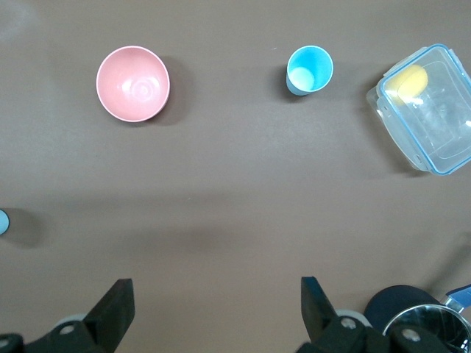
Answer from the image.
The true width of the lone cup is 8.2 cm.
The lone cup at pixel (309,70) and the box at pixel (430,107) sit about 22.5 cm from each other.
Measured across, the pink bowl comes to 13.6 cm.
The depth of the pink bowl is 55.2 cm.
